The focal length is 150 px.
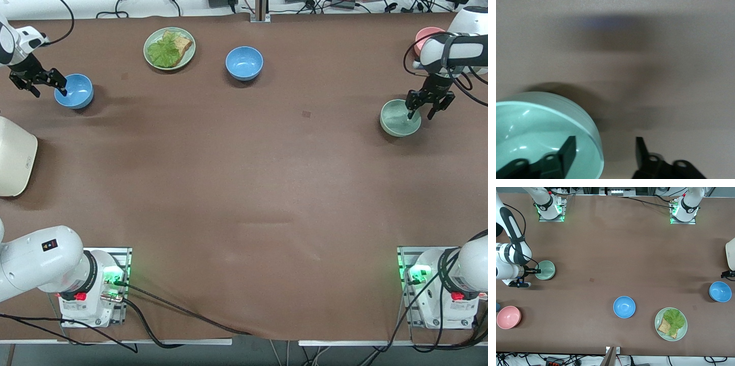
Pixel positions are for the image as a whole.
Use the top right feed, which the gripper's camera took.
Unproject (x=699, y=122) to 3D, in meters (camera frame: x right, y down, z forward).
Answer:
(0.106, 0.042, 0.186)

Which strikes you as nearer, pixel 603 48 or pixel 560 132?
pixel 603 48

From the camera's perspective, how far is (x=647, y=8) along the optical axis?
0.427 feet

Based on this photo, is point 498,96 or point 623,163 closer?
point 498,96

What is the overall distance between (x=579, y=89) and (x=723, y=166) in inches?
9.57

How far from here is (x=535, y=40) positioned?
14.7cm

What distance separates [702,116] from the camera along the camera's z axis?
18.2cm

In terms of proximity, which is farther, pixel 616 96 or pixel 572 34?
pixel 616 96

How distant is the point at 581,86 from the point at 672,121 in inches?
4.76

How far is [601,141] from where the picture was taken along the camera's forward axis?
0.208 meters

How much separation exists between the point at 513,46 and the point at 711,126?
24.8cm

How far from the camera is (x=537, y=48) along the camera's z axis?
0.493ft

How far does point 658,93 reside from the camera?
0.554 feet

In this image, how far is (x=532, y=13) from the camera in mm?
135

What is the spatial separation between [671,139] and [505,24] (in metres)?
0.232

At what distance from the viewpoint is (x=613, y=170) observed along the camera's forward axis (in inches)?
9.32

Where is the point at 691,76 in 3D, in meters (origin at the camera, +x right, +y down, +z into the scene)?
(0.082, -0.013, 0.158)
